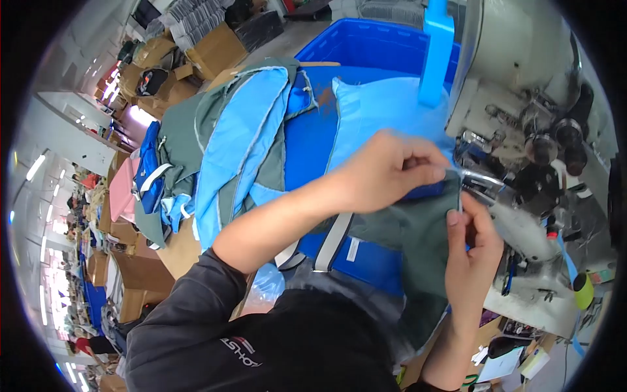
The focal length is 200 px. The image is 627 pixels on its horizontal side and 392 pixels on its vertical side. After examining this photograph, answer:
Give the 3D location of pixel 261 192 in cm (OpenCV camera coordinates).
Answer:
(-13.9, -2.9, 47.3)

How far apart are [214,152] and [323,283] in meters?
0.42

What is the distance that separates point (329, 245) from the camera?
1.254 feet

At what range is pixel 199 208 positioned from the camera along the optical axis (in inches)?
18.18

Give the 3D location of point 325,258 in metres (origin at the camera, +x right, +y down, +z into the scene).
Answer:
(0.013, 0.106, 0.386)

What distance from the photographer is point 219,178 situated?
0.45 m

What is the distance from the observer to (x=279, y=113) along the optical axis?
1.555 ft

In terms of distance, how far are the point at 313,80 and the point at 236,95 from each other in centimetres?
24.9

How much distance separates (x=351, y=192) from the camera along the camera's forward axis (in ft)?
0.58

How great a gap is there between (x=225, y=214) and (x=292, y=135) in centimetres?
26.9

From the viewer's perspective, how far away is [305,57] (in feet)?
2.83

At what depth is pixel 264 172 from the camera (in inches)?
18.85

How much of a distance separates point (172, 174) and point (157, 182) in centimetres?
6.7

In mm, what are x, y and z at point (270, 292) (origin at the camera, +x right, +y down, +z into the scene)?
(-255, 463, 955)

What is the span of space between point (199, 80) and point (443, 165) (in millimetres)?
2790

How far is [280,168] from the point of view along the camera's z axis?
19.17 inches

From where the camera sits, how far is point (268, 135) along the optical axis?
0.47m
